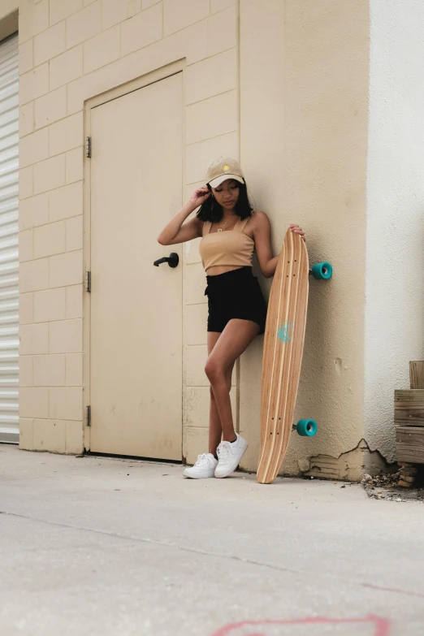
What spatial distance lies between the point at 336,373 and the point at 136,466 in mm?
1394

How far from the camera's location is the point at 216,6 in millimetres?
4301

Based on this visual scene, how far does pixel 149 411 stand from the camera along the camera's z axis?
462 cm

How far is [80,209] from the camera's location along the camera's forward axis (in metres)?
5.23

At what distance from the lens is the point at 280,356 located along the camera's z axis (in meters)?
3.66

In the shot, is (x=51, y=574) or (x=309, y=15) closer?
(x=51, y=574)

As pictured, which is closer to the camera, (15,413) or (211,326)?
(211,326)

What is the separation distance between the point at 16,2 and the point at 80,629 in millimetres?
5599

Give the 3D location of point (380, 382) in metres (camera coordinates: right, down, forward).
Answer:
(0.81, 0.31, 3.62)

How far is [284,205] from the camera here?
12.9ft

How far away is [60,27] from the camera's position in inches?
216

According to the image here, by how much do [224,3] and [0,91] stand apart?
115 inches

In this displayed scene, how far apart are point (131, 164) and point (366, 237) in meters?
1.87

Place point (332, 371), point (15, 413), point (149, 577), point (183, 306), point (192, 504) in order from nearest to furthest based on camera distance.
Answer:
point (149, 577) < point (192, 504) < point (332, 371) < point (183, 306) < point (15, 413)

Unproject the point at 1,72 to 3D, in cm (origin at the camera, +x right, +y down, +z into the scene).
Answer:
(-180, -210, 648)

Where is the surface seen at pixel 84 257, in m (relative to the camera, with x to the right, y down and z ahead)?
(-0.87, -0.42, 5.18)

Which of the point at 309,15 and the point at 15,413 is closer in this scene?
the point at 309,15

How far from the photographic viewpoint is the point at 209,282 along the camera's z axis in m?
4.00

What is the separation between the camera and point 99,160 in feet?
16.8

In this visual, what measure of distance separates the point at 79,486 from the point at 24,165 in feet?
10.3

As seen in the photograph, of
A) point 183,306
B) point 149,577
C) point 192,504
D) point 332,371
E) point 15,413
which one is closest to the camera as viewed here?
point 149,577

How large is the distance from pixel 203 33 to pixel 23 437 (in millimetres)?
3193

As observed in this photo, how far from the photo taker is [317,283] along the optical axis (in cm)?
376
